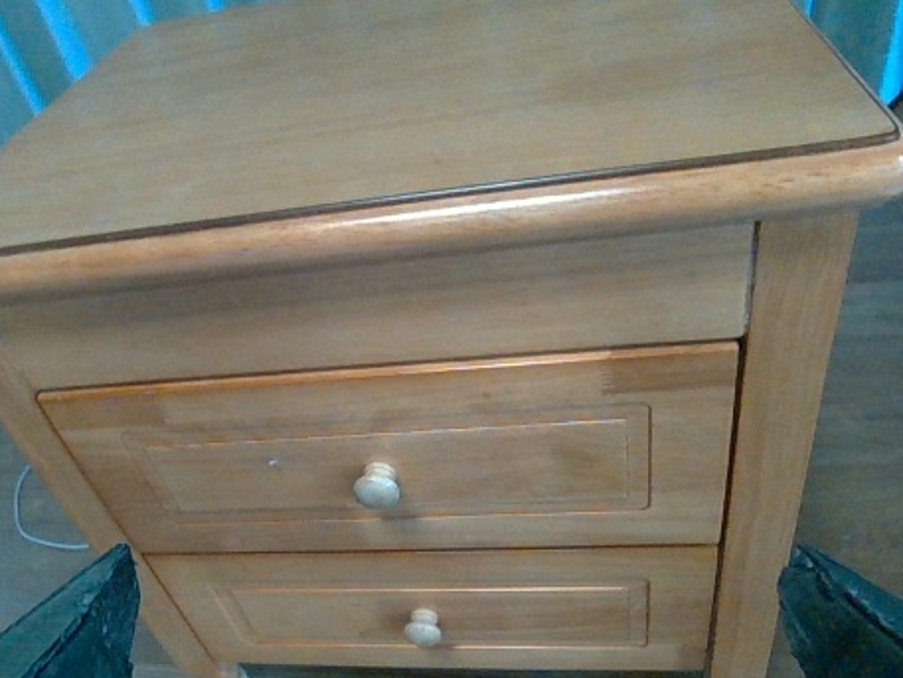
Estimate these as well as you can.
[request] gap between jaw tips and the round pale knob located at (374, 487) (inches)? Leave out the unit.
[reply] 12.9
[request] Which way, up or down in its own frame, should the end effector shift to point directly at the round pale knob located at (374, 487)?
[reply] down
